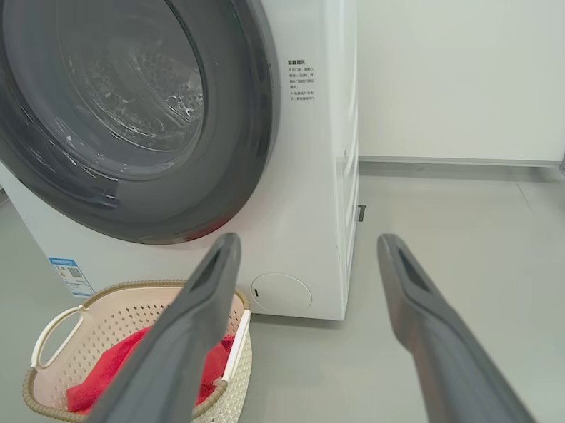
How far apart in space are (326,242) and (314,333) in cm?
20.7

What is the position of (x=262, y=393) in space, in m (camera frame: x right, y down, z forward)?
(-0.031, 0.283, 0.545)

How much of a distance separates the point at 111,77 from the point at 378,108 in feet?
2.266

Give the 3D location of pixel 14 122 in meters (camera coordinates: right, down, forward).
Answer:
(-0.386, -0.129, 0.508)

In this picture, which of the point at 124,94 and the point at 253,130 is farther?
the point at 124,94

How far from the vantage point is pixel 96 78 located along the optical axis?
50.1cm

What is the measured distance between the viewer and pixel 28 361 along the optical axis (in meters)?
0.649

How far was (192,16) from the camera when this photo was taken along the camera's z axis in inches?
13.54

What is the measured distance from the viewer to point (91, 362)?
54.8 centimetres

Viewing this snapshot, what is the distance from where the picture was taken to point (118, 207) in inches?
20.25

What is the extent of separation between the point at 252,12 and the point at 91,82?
303 mm

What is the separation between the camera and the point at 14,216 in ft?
3.620

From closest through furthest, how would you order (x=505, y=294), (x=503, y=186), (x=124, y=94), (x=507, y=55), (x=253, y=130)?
(x=253, y=130)
(x=124, y=94)
(x=505, y=294)
(x=507, y=55)
(x=503, y=186)

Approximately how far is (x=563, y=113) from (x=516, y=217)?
28.7cm

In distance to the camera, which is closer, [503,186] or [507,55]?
[507,55]

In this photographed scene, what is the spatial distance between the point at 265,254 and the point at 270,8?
1.109 feet

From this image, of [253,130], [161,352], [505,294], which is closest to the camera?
[161,352]

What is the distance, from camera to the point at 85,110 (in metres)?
0.538

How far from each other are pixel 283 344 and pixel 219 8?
0.513 meters

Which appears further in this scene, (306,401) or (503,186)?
(503,186)

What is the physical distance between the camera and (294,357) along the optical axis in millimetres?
589

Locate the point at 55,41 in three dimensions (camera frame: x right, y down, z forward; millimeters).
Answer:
(-310, -232, 478)

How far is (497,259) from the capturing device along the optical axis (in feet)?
2.410
